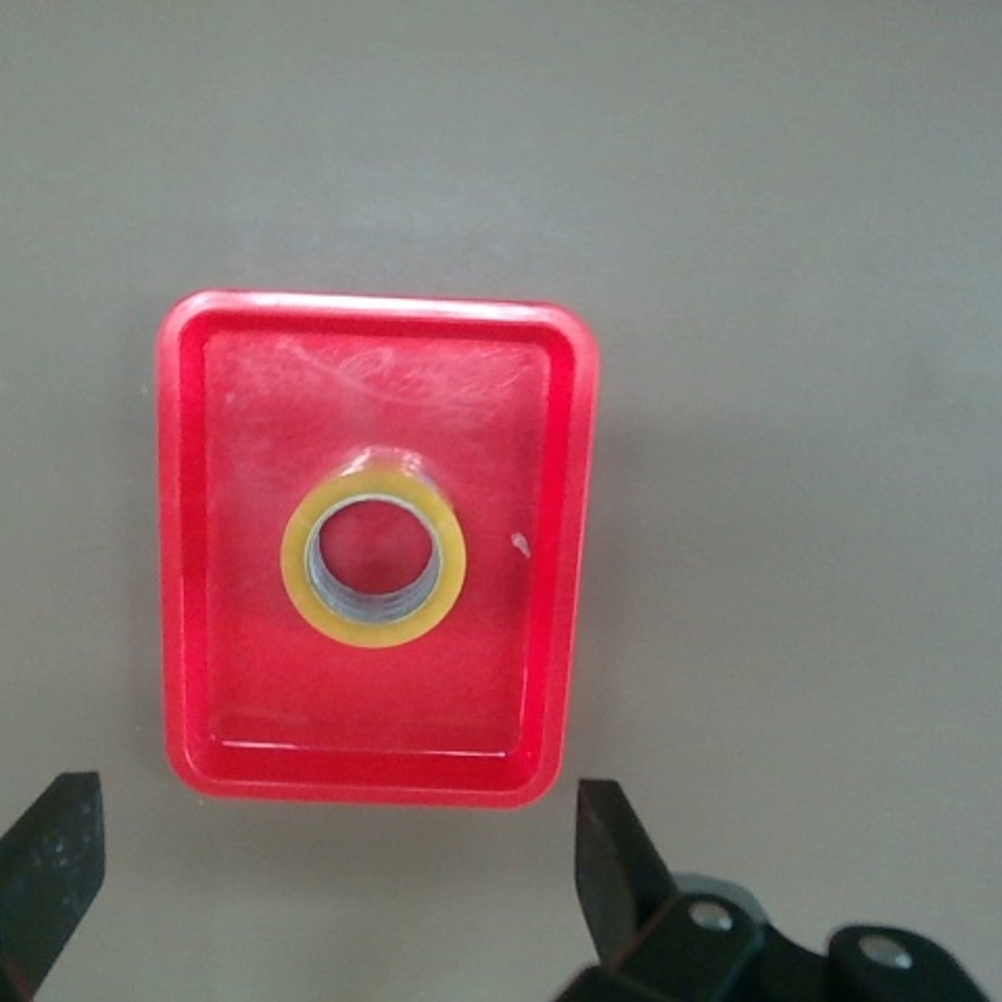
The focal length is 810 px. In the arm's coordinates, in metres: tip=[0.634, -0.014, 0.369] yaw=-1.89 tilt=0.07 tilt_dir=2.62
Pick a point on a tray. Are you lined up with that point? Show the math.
Tray: pixel (188, 625)
Spot straight below the gripper: (384, 494)
Offset right in the picture ≈ -0.128 m
Offset up in the picture ≈ -0.080 m
Picture right, in the arm's axes = (cos(yaw), sin(yaw)) = (cos(-1.89), sin(-1.89)) = (-0.314, -0.949)
Picture up, in the arm's axes = (-sin(yaw), cos(yaw)) = (0.949, -0.314)
Move = offset right * picture right + offset up * picture up = -0.128 * (-0.314, -0.949) + (-0.080) * (0.949, -0.314) = (-0.036, 0.147) m
New position = tip + move = (0.634, -0.014) + (-0.036, 0.147) = (0.598, 0.133) m
Distance to move = sqrt((-0.036)^2 + 0.147^2) = 0.151 m
Lined up (within 0.02 m)? 0.151 >= 0.02, so no
